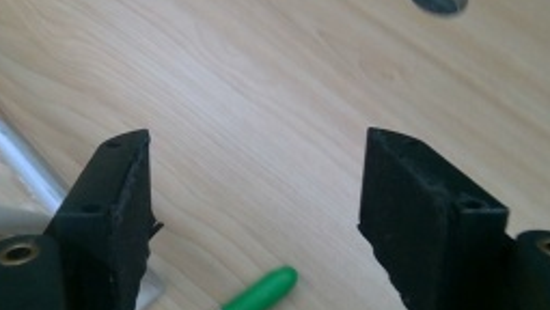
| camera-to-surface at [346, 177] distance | 32 cm |
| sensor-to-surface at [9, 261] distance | 6 cm |
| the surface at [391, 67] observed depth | 36 cm |
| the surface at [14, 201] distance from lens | 27 cm |
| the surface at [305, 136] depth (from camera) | 32 cm |
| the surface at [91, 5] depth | 34 cm |
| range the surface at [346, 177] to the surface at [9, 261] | 27 cm |
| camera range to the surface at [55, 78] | 31 cm |
